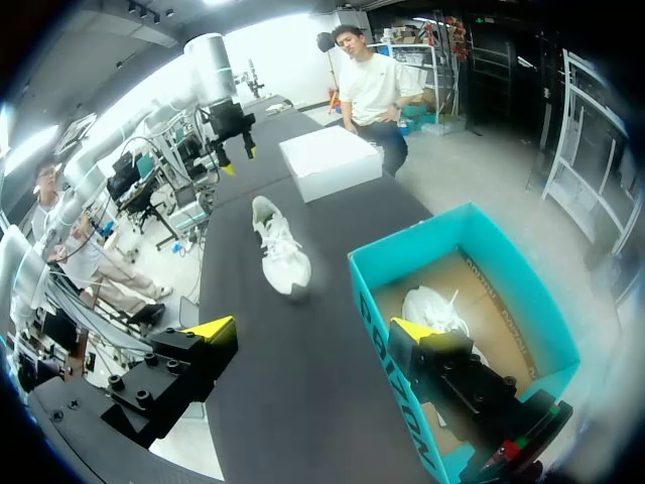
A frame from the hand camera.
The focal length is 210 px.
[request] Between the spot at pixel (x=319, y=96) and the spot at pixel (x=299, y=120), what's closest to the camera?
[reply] spot at pixel (x=299, y=120)
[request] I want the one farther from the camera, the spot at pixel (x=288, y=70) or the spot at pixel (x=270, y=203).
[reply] spot at pixel (x=288, y=70)
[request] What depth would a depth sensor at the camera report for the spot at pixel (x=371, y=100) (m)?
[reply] 1.21
